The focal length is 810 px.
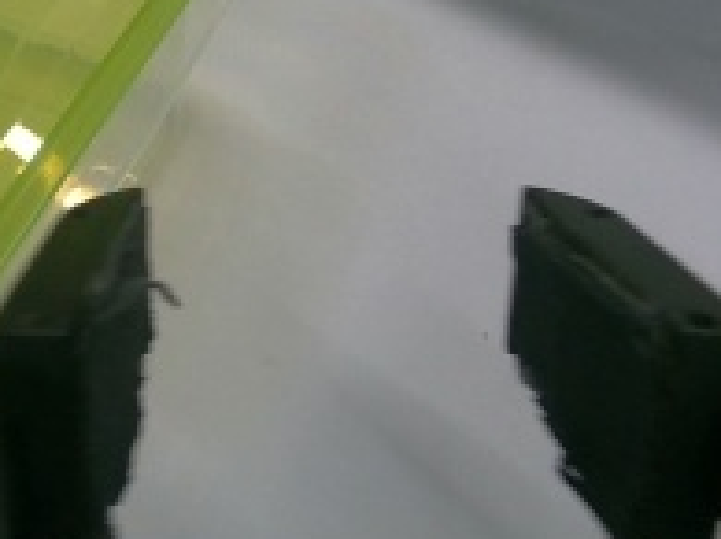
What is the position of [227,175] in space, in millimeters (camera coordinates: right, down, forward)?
(-29, -21, 173)

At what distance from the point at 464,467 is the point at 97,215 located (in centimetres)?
8.5

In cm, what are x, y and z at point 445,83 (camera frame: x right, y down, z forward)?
(1.9, -4.3, 18.3)

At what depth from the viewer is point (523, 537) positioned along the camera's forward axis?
0.468 feet

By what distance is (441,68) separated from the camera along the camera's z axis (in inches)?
7.28

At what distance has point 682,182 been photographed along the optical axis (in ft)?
0.57

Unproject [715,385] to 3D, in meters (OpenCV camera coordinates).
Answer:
(0.030, 0.010, 0.075)

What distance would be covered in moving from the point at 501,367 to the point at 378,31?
85 mm

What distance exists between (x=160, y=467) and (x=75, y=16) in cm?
11.3

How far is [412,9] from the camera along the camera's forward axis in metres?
0.19

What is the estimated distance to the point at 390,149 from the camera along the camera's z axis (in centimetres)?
17.6

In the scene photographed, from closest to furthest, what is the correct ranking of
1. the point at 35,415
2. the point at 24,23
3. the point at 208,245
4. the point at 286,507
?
the point at 35,415
the point at 286,507
the point at 208,245
the point at 24,23

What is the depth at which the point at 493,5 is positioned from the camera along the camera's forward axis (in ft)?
0.63

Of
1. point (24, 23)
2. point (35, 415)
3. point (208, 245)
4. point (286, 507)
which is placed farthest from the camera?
point (24, 23)

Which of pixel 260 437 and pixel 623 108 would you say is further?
pixel 623 108

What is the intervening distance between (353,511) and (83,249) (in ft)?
0.27

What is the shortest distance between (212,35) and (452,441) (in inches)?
4.31

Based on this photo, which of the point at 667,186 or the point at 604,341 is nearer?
the point at 604,341

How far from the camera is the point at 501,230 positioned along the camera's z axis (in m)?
0.17

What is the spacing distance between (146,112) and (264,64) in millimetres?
31

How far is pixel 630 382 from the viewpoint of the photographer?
7.9cm

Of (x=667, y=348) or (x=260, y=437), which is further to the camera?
(x=260, y=437)

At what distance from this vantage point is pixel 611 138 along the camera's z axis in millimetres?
177
